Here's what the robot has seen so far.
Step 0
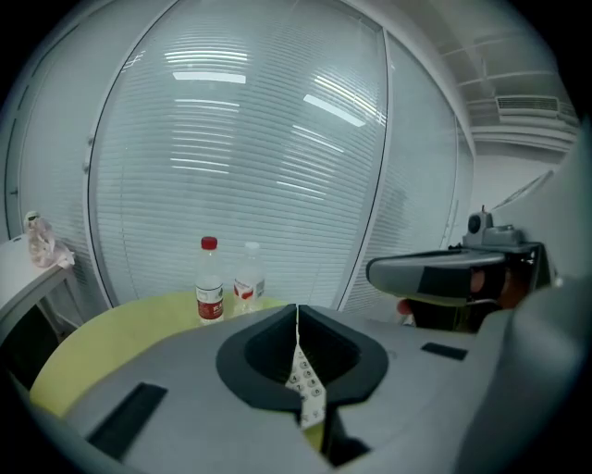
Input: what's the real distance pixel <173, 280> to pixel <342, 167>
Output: Approx. 74.6 centimeters.
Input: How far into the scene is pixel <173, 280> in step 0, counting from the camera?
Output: Approx. 39.9 centimeters.
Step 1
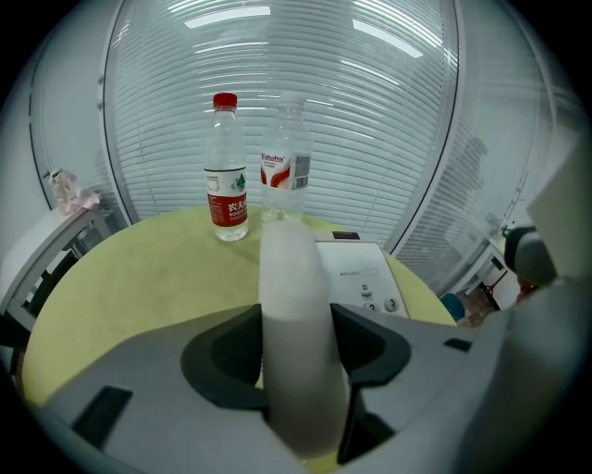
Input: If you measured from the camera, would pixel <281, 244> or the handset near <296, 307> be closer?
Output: The handset near <296, 307>.
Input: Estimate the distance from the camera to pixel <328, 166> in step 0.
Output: Approx. 45.7 centimeters.
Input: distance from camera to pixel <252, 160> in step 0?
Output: Approx. 37.9 centimeters.
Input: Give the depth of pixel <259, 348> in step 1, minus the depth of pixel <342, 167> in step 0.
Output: -39.9 centimeters.
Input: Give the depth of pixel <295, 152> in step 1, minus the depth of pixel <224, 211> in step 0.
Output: -24.6 centimeters.
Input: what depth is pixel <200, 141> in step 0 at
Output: Approx. 31.1 centimeters.
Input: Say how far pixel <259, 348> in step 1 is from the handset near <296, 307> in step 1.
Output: Approx. 3.6 centimeters.
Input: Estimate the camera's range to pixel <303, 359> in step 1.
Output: Approx. 6.7 centimeters.
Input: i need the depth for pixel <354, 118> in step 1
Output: Approx. 26.7 centimeters.
